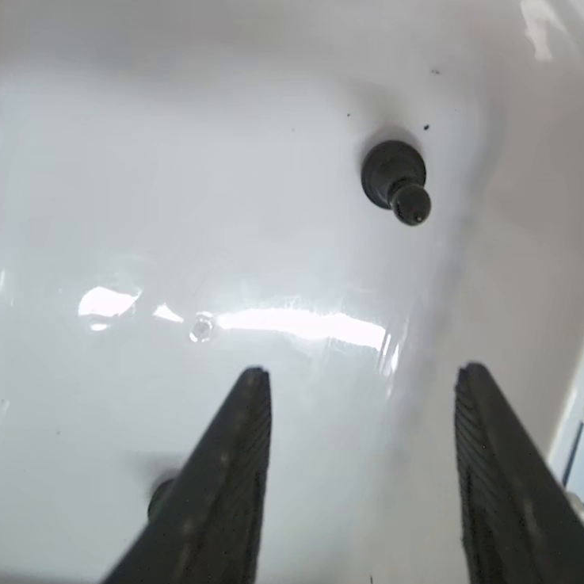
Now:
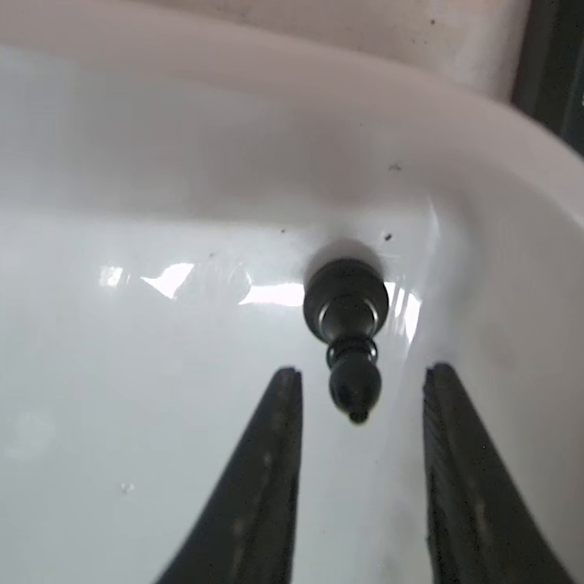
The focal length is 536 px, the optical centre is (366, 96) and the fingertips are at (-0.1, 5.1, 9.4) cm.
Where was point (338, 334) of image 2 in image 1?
[394, 180]
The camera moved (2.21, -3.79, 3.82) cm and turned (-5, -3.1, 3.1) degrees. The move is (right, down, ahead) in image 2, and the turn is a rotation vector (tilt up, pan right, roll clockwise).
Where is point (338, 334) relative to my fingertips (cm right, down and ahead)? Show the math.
Same point in image 1: (394, 180)
Lens distortion: small
With the camera's turn undone = (394, 180) rotated by (5, 3.1, -3.1) degrees = (426, 130)
Disparity in y = 130 - 334 = -204 px
Pixels from centre = 130 - 96 = 34 px
Depth = (focal length × move down - pixels from centre × move ahead) / disparity = (536 × (-3.79) - 34 × 3.82) / (-204) = (-2031.44 - 129.88) / (-204) = -2161.32 / (-204) = 10.6 cm
Right of the camera ≈ -0.6 cm
Down from the camera ≈ 4.4 cm
Offset = (right, down, depth) - fingertips = (-0.6, 4.4, 10.6) - (-0.1, 5.1, 9.4) = (-0.5, -0.7, 1.2) cm
Between the fingers? maybe
